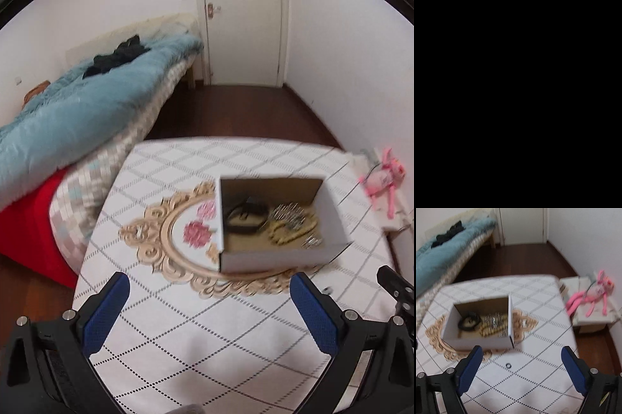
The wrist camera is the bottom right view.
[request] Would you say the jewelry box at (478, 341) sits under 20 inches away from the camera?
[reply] yes
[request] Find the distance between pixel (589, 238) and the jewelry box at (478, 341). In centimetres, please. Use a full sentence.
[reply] Pixel (589, 238) and the jewelry box at (478, 341) are 109.1 centimetres apart.
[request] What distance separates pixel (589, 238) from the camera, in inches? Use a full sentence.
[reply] From where the picture was taken, pixel (589, 238) is about 27.8 inches away.
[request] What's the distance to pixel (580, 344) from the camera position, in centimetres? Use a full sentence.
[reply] The distance from the camera to pixel (580, 344) is 68.7 centimetres.
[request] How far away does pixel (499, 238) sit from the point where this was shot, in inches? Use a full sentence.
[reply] The estimated depth of pixel (499, 238) from the camera is 75.5 inches.
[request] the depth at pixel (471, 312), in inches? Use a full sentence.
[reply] The distance from the camera to pixel (471, 312) is 12.8 inches.
